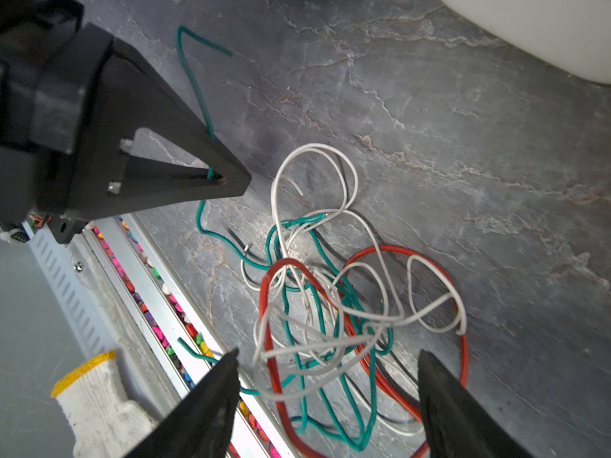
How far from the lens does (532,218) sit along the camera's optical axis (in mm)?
123

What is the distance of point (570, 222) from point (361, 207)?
106 mm

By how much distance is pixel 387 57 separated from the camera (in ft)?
0.507

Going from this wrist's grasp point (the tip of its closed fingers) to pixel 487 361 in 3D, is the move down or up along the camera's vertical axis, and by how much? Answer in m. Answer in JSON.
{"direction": "down", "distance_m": 0.019}

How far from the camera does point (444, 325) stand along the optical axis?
0.140m

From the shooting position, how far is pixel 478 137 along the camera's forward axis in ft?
0.438

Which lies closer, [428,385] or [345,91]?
[428,385]

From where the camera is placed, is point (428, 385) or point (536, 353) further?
point (536, 353)

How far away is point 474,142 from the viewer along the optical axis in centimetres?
13.4

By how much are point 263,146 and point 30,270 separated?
313 millimetres

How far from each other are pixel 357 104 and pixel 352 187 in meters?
0.051

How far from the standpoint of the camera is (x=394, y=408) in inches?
5.97

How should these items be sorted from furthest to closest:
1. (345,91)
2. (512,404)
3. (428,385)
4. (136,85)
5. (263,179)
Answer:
(263,179) > (345,91) > (512,404) > (136,85) > (428,385)

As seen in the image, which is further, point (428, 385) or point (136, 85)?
point (136, 85)

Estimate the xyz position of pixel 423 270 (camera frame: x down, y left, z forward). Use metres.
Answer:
(0.022, -0.070, 0.145)

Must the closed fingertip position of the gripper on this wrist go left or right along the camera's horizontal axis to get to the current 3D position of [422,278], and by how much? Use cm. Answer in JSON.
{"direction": "right", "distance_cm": 6.1}

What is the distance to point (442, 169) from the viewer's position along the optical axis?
0.141 meters

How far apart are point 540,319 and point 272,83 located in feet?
0.703

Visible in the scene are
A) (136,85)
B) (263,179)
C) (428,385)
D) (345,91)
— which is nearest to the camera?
(428,385)

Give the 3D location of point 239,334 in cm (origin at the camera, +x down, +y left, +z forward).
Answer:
(7.3, 4.8, 19.9)

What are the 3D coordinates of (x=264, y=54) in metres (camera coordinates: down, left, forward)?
(-0.123, 0.030, 0.193)

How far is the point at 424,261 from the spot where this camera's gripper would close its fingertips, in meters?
0.084

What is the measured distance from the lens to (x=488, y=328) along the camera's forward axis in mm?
132

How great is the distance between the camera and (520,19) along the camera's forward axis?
10.5 cm

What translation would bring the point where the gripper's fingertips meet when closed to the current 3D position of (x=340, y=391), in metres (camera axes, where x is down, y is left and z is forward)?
(0.049, -0.016, 0.070)

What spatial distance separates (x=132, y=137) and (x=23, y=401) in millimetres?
363

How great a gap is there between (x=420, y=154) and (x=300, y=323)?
0.126m
